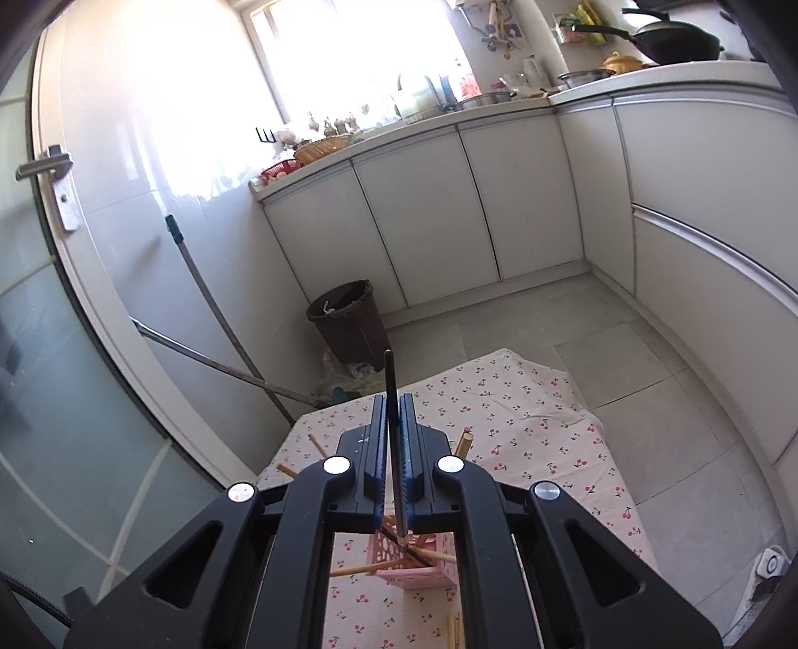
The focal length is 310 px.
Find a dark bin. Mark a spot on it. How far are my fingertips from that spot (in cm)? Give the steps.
Where the fingertips would meet: pixel (396, 414), depth ≈ 12.9 cm
Dark bin: pixel (353, 330), depth ≈ 103.0 cm
Forward = object depth - fingertip depth = 103.0 - 12.9 = 90.1 cm
Right of the fingertips ≈ -13.7 cm
Down from the fingertips ≈ -3.6 cm
Straight-line distance = √(forward² + right² + down²) = √(90.1² + (-13.7)² + (-3.6)²) = 91.2 cm
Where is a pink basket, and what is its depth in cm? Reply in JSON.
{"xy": [442, 575], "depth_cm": 23.2}
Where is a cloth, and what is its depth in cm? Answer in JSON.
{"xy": [533, 431], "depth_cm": 40.5}
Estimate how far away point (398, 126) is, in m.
1.295
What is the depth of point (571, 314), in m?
0.994
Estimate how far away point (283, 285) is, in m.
1.123
